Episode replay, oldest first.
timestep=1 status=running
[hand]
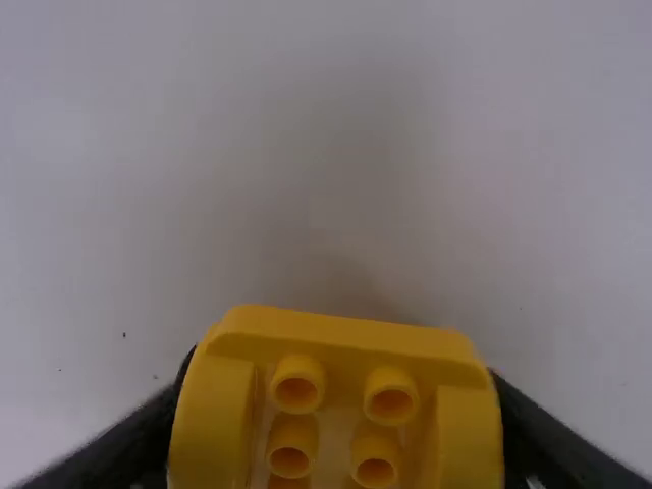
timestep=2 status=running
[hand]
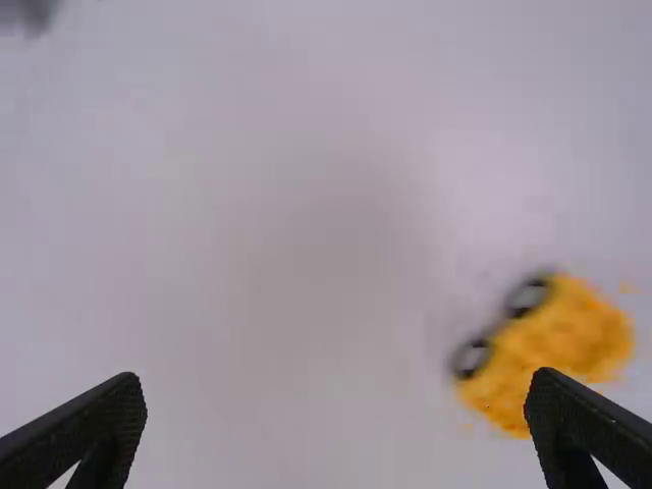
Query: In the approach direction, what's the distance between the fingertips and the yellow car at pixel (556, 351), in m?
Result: 0.103 meters.
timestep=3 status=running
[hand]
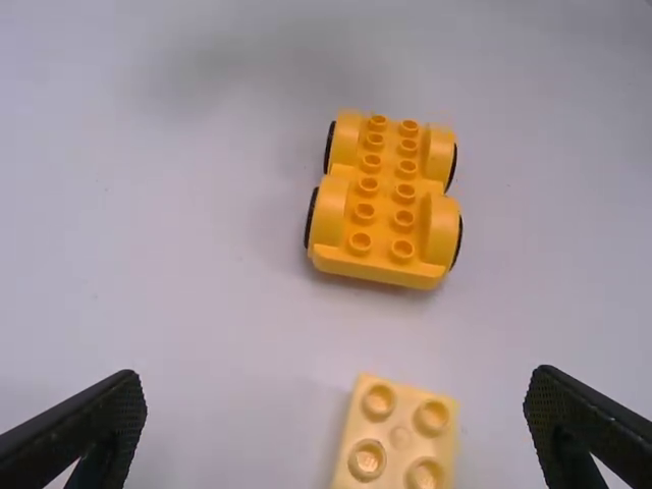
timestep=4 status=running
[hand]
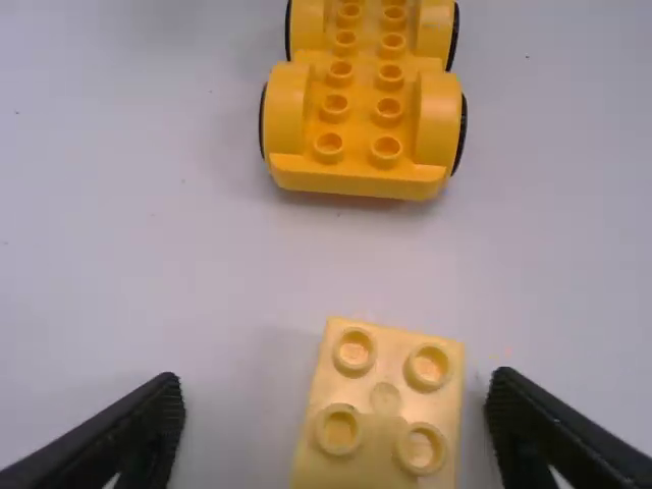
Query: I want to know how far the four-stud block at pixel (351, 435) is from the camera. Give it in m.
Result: 0.081 meters.
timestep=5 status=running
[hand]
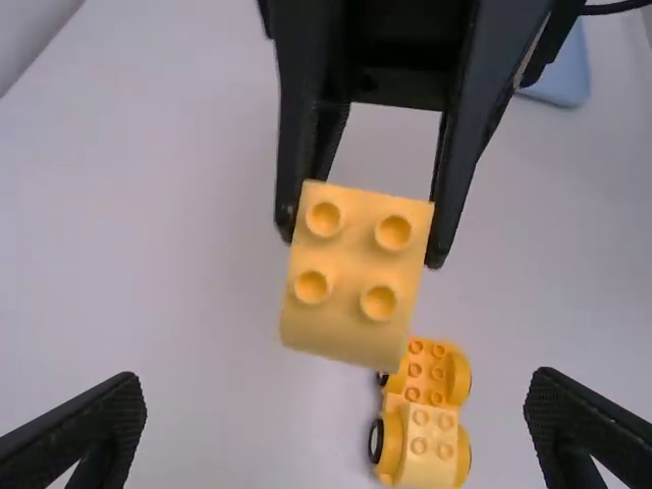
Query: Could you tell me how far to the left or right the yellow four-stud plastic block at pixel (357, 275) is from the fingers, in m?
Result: 0.005 meters to the right.
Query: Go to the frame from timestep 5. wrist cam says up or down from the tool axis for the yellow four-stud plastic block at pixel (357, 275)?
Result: Up.
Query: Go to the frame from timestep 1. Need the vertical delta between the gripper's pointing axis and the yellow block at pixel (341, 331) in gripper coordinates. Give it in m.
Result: 0.025 meters up.
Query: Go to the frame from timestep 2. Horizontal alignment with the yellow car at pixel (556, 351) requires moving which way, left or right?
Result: Right.
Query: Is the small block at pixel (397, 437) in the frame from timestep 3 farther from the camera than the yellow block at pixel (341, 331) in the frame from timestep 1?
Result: Yes.
